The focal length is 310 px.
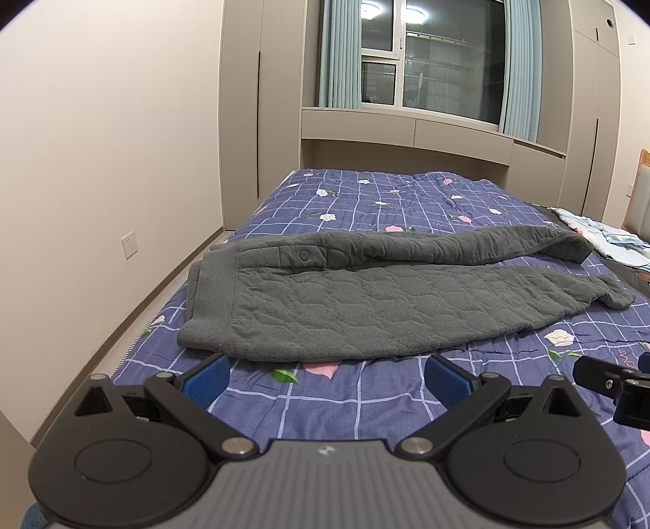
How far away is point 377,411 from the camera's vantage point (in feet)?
0.821

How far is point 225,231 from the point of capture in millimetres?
2088

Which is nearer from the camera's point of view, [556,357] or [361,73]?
[556,357]

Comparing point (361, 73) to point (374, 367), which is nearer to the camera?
point (374, 367)

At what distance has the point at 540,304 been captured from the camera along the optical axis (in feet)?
1.326

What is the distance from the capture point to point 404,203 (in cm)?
94.5

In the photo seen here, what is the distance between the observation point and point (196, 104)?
1474 millimetres

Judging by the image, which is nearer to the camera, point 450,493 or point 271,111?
point 450,493

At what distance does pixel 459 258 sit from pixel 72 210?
1.170 m

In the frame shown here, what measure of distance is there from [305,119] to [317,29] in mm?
868

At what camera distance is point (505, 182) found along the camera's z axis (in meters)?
1.746

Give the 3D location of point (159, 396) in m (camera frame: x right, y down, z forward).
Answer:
(-0.050, 0.039, 0.076)

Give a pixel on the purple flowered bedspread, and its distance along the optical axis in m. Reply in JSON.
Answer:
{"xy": [366, 410], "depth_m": 0.254}

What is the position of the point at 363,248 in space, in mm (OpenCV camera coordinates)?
(60, -25, 474)

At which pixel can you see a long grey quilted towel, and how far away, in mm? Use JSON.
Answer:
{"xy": [366, 302], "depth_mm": 400}

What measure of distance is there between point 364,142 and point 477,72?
4.879 feet

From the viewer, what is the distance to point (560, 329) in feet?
1.172

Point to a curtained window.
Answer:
[428, 63]

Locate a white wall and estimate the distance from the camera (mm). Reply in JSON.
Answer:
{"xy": [99, 162], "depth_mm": 875}

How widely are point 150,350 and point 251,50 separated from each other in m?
1.938

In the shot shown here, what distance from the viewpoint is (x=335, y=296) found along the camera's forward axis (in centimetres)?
40.8
